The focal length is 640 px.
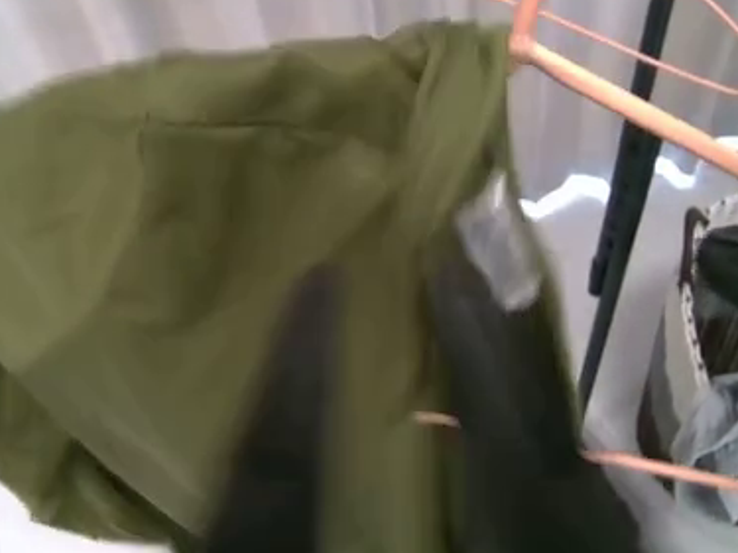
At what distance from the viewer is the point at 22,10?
1.023 meters

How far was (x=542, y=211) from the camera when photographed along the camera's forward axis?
1680mm

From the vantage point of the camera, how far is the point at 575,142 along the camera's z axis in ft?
5.396

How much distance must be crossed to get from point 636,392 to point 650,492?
21.6cm

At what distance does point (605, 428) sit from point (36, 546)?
3.806 ft

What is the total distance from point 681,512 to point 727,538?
2.97 inches

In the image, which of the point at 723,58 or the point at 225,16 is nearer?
the point at 225,16

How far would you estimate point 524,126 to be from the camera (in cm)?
151.6

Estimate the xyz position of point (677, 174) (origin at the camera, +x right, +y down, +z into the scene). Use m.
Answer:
(0.805, -0.266, 1.721)

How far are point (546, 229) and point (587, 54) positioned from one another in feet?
1.397

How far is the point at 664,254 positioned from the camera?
155.4cm

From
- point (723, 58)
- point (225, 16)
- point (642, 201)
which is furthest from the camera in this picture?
point (723, 58)

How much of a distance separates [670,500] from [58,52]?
4.386 ft

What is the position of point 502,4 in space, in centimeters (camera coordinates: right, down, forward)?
(26.3, -53.6, 129.3)

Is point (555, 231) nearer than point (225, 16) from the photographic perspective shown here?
No

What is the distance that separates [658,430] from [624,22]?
86.2cm

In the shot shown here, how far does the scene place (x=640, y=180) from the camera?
2.457 feet

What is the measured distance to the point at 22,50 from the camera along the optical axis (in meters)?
1.064

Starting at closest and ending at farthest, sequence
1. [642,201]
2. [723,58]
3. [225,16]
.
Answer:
[642,201] < [225,16] < [723,58]

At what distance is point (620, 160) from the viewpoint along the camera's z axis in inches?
29.43

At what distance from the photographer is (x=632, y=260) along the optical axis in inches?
60.79

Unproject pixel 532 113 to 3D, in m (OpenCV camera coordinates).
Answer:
(0.376, -0.376, 1.512)

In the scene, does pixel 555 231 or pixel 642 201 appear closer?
pixel 642 201
